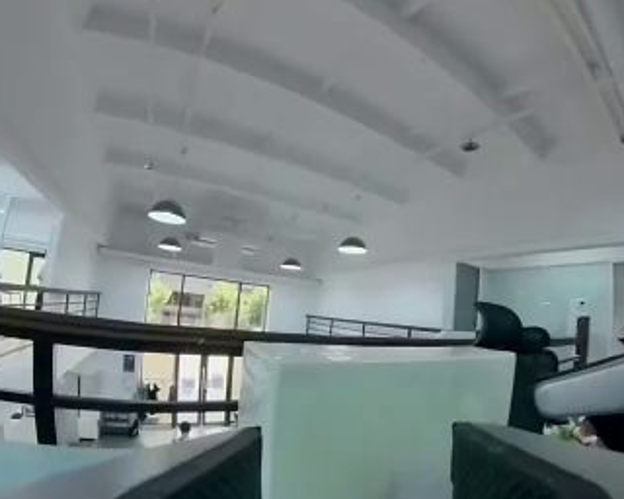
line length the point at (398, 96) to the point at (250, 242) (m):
4.82
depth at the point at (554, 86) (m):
2.38
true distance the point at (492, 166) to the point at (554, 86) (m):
1.94
